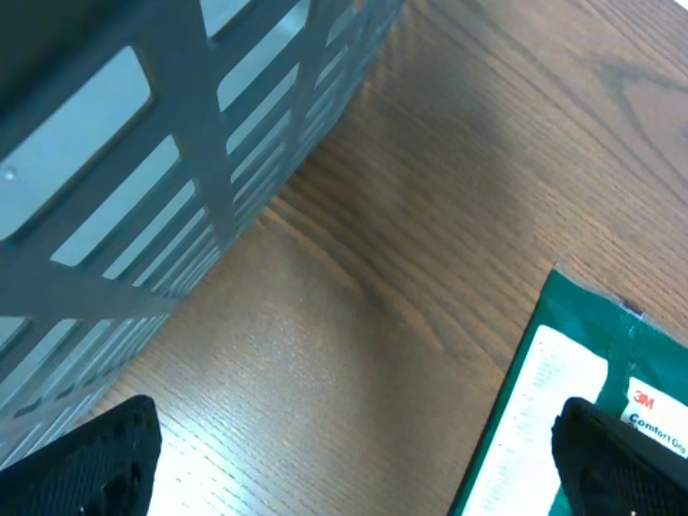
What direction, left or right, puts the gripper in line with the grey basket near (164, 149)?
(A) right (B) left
(B)
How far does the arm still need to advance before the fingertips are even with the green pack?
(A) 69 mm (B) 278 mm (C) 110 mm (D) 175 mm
(D)
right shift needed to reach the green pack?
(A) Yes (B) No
(A)
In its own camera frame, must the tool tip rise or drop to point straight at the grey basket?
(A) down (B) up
(B)
